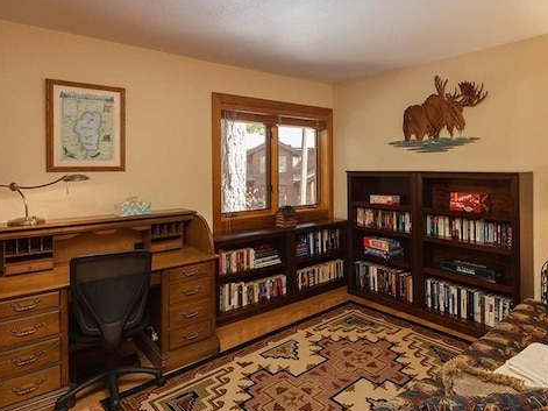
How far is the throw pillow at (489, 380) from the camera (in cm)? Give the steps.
Edges: (443, 387), (530, 387)
True size ≈ 30.8 cm
Apparent size = 530 - 443 = 87 px
Focal length ≈ 370 px
Depth = focal length * true size / apparent size = 370 * 30.8 / 87 = 131.0 cm
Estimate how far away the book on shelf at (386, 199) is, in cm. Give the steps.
Edges: (369, 199), (400, 200)
True size ≈ 33.1 cm
Apparent size = sqrt((400 - 369)^2 + (200 - 199)^2) = 31 px
Depth = focal length * true size / apparent size = 370 * 33.1 / 31 = 395.1 cm
